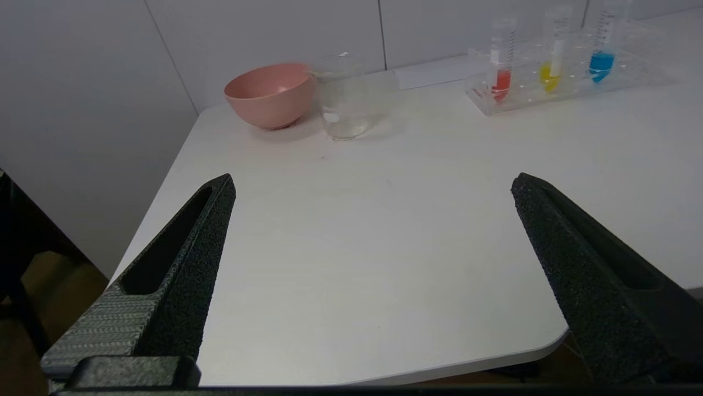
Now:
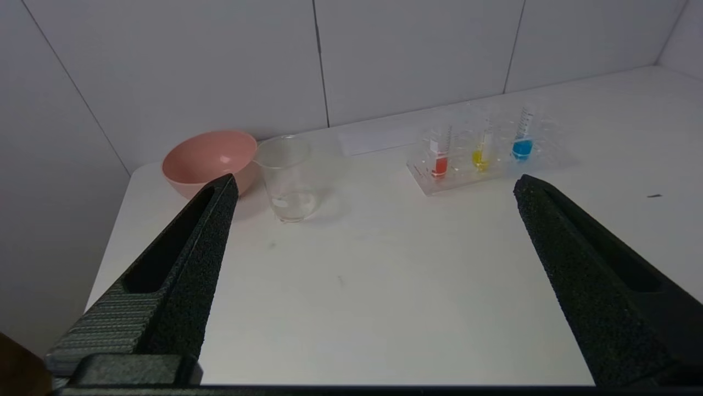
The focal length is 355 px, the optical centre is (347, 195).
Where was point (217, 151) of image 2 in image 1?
[276, 82]
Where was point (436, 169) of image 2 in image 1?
[497, 85]
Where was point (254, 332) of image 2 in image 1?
[299, 225]
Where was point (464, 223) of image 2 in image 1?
[528, 135]
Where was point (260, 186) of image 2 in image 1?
[313, 115]
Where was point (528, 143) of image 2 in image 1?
[609, 56]
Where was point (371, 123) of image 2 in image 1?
[429, 61]
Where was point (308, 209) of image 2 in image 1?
[360, 130]
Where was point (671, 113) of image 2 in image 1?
out of view
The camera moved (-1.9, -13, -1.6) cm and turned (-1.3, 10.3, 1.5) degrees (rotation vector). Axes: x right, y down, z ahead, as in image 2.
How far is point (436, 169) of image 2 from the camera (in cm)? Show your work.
In image 1: (497, 85)
Lens distortion: small
Without the rotation = (497, 85) rotated by (1.3, -10.3, -1.5) degrees = (424, 80)
Shift in y = 80 - 169 = -89 px
Pixels from centre = 80 - 195 = -115 px
Depth = (focal length · move down - pixels from centre · move ahead) / shift = (355 · (-13) - (-115) · (-1.6)) / (-89) = (-4615 - 184) / (-89) = -4799 / (-89) = 53.9 cm
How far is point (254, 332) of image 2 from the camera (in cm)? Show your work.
In image 1: (299, 225)
Lens distortion: small
Without the rotation = (299, 225) rotated by (1.3, -10.3, -1.5) degrees = (233, 220)
Shift in y = 220 - 332 = -112 px
Pixels from centre = 220 - 195 = 25 px
Depth = (focal length · move down - pixels from centre · move ahead) / shift = (355 · (-13) - 25 · (-1.6)) / (-112) = (-4615 - (-40)) / (-112) = -4575 / (-112) = 40.8 cm
